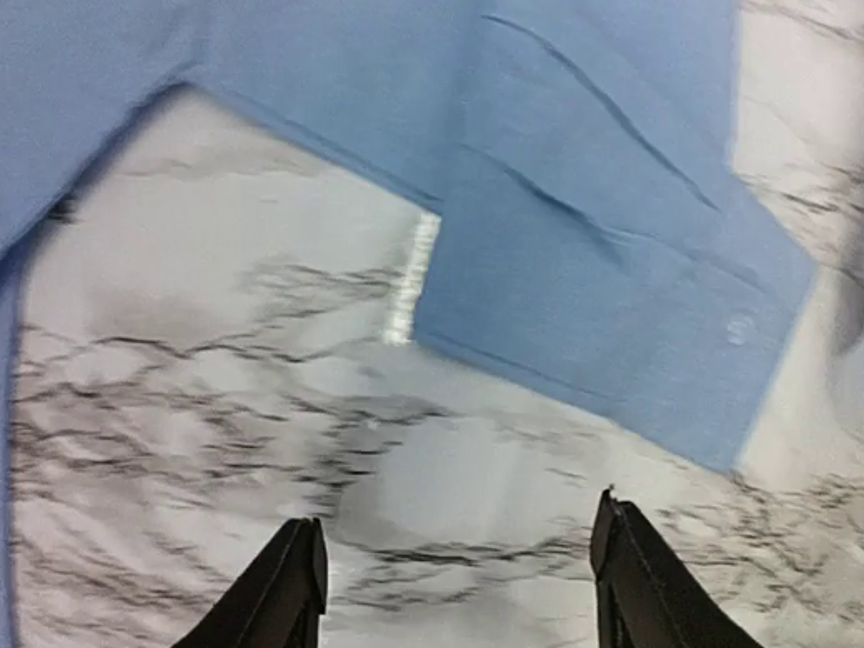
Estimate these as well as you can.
> How far is the blue fabric at (475,35) from my fingertips? In metres, please.
About 0.177m
